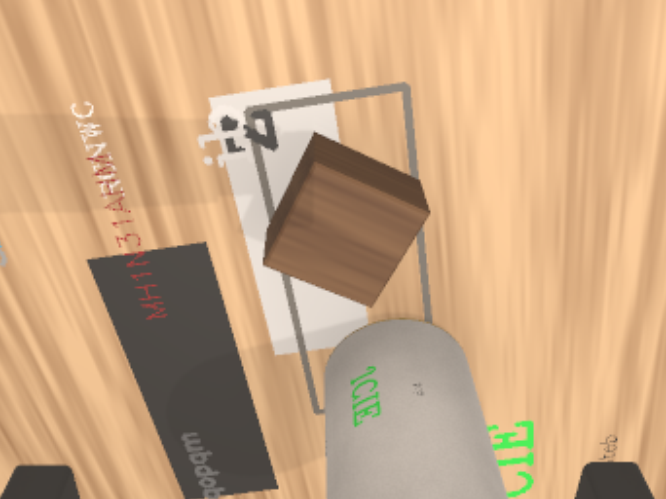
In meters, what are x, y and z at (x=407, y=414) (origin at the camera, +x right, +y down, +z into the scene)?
(0.022, 0.048, 0.198)

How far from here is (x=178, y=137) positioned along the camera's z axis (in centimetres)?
21.0

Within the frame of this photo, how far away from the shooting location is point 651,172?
21.9cm

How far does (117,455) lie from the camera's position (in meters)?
0.275

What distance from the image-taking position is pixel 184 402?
0.262 meters

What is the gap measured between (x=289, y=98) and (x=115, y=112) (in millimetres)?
50

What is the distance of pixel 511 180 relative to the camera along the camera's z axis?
0.719 ft

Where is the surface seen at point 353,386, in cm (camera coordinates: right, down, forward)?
(0.7, 4.4, 21.8)

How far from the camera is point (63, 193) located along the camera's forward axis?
21.8 centimetres

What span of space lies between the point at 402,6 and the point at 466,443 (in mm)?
122

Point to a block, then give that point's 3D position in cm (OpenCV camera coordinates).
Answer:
(345, 221), at (0.4, -0.8, 19.8)

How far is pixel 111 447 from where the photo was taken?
0.272 m

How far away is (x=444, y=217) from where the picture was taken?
0.225 meters

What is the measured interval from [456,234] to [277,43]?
83mm
